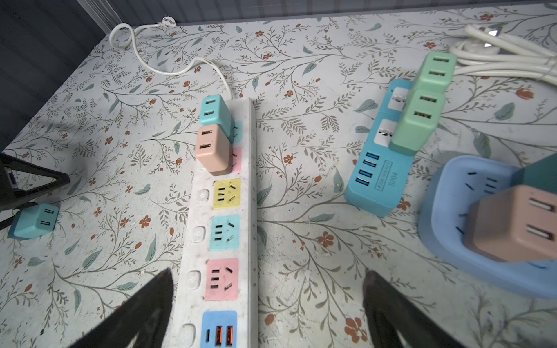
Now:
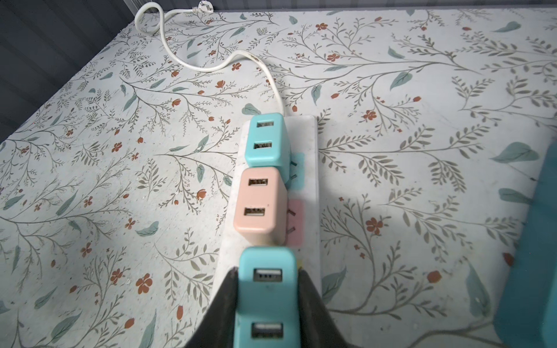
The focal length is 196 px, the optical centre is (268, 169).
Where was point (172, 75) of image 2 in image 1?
[147, 80]
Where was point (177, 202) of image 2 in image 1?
[162, 169]
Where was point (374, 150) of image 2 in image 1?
[290, 115]
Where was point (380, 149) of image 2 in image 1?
[294, 114]
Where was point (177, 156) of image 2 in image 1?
[158, 139]
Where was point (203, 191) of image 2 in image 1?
[180, 159]
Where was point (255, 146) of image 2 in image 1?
[205, 114]
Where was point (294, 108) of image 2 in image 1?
[240, 95]
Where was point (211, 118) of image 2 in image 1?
[181, 109]
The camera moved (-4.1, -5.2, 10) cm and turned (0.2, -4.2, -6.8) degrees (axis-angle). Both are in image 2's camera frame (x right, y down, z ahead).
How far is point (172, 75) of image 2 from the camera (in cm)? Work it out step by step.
In image 1: (147, 80)
Lens distortion: small, but non-square pixels can throw off triangulation
Depth by eye: about 34.2 cm
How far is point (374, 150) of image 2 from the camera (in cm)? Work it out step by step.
In image 1: (290, 115)
Lens distortion: small
Without the rotation = (290, 115) rotated by (-0.2, 4.2, 6.8) degrees = (311, 119)
Shift in x = 311 - 374 = -63 px
Pixels from centre = 311 - 268 = 43 px
Depth = (focal length * move right - pixels from centre * move ahead) / shift = (196 * (-4.1) - 43 * 10) / (-63) = (-803.6 - 430) / (-63) = -1233.6 / (-63) = 19.6 cm
